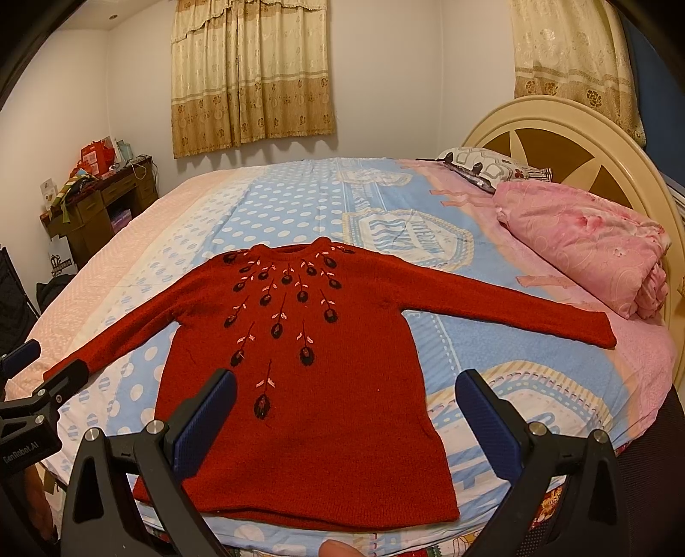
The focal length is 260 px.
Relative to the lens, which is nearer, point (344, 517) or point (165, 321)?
point (344, 517)

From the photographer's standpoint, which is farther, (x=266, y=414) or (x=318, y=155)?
(x=318, y=155)

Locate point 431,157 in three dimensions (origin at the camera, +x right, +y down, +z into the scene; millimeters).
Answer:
(808, -1296, 2148)

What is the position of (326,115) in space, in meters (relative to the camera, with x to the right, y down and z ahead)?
(-0.170, -1.513, 1.849)

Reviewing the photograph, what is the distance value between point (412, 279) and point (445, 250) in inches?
6.76

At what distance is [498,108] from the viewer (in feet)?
3.515

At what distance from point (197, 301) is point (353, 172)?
94.9 cm

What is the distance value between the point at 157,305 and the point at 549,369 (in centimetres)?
64.9

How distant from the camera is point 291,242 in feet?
1.969

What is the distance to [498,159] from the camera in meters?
0.922

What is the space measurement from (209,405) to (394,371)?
256 millimetres

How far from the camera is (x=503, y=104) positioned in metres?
1.010

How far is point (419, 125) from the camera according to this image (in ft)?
6.442

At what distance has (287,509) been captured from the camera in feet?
0.615

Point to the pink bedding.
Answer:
(600, 248)

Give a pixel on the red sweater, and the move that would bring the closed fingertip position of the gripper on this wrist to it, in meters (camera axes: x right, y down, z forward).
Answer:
(308, 385), offset (-0.046, 0.075, 0.177)

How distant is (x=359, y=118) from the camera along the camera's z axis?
192.6 cm

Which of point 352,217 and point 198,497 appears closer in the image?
point 198,497

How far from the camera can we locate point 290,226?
67.2 cm
